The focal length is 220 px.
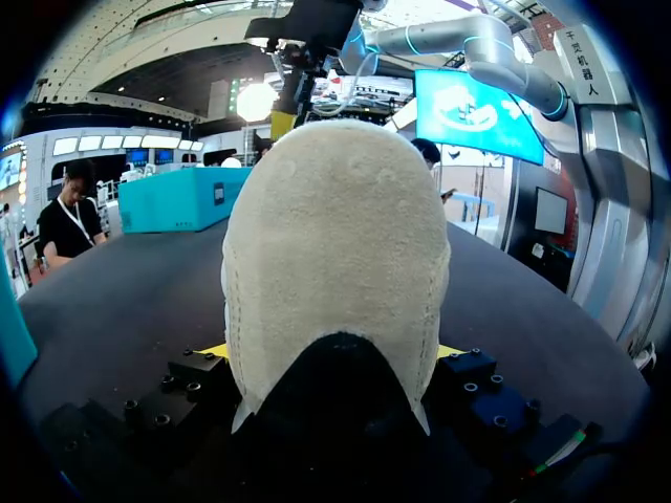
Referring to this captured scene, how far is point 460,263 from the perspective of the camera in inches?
11.81

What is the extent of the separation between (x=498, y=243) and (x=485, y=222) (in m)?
0.327

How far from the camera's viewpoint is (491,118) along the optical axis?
1058 mm

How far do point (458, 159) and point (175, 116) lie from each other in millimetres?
7127

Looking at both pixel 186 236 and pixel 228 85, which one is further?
pixel 228 85

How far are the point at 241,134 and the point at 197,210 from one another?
5.853 m

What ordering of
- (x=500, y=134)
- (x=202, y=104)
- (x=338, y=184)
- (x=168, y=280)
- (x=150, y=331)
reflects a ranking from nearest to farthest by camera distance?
(x=338, y=184)
(x=150, y=331)
(x=168, y=280)
(x=500, y=134)
(x=202, y=104)

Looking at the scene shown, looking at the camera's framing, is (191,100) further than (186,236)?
Yes

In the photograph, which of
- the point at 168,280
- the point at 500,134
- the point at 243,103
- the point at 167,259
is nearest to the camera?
the point at 168,280

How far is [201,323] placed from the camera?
0.156 meters

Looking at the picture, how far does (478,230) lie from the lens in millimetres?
1635

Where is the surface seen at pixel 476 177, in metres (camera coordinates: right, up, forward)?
(2.389, 1.322, 2.981)

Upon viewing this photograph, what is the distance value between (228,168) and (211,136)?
6079mm

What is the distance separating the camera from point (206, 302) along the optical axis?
7.27 inches

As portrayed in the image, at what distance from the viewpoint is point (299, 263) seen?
2.19 inches

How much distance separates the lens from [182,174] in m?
0.362

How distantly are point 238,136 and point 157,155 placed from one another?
7.798 ft

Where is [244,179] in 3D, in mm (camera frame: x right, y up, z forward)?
(-283, 246, 640)

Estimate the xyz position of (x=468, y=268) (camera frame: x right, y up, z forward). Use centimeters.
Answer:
(19.8, -1.8, 28.3)

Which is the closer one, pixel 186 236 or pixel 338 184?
pixel 338 184

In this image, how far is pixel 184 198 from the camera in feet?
1.259

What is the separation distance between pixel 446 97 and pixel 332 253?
182.6cm

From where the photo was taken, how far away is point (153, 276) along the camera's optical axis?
219 mm
